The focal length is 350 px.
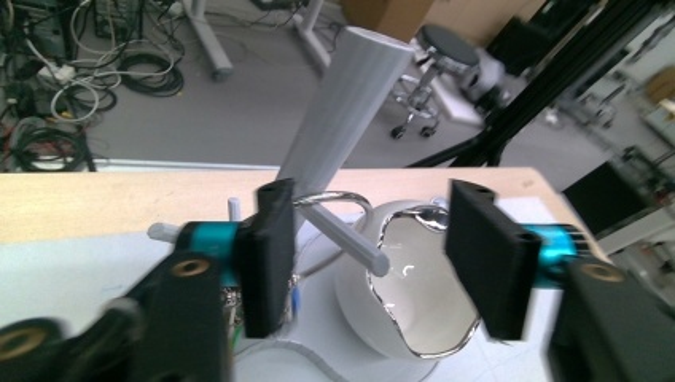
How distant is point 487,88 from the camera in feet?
7.115

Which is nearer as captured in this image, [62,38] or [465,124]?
[62,38]

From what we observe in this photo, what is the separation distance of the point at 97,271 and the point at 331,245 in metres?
0.200

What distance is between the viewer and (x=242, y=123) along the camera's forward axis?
4.416 feet

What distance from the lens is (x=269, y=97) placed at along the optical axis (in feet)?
4.936

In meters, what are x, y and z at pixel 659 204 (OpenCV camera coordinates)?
(1.551, 0.065, 1.652)

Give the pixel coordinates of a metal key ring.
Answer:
(338, 196)

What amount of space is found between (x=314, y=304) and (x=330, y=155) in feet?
0.728

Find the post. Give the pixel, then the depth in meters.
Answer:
(351, 104), 0.103 meters

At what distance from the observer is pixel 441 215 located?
0.938ft

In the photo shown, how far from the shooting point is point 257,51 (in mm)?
1673

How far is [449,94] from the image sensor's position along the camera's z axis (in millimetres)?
2196

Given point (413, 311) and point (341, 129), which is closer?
point (341, 129)

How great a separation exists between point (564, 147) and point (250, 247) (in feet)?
10.157

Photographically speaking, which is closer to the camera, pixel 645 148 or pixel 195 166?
pixel 195 166

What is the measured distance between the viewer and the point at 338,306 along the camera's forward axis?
1.038ft

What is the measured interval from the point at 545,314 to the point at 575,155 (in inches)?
105.49

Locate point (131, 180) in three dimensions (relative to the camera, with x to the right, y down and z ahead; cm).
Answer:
(-20.5, -1.0, 34.1)

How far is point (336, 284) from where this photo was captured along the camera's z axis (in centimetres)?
28.7
